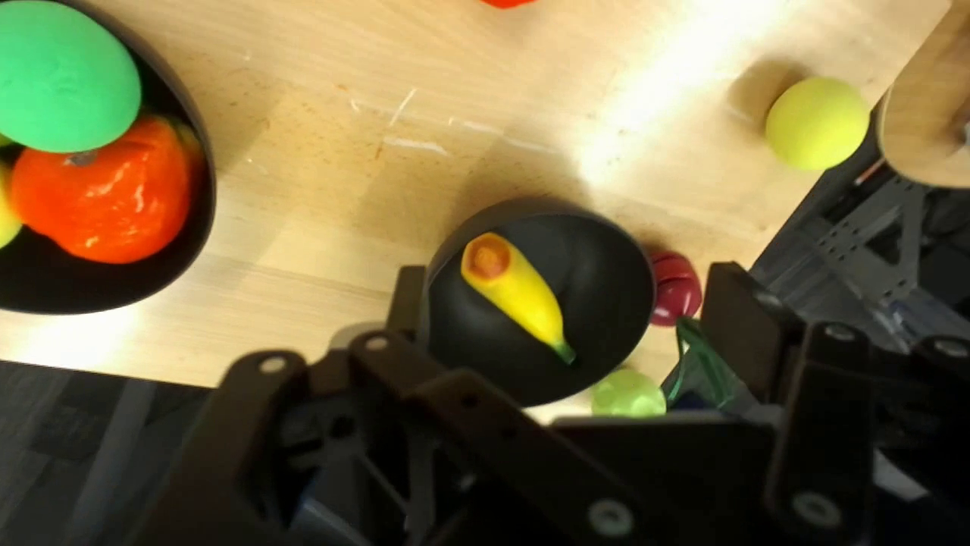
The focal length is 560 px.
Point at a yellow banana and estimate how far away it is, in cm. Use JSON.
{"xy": [522, 292], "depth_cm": 36.4}
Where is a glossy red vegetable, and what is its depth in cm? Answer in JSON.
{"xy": [102, 194], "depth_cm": 26.6}
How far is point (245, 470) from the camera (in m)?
0.081
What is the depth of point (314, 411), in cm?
10.5
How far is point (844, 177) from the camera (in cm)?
161.7
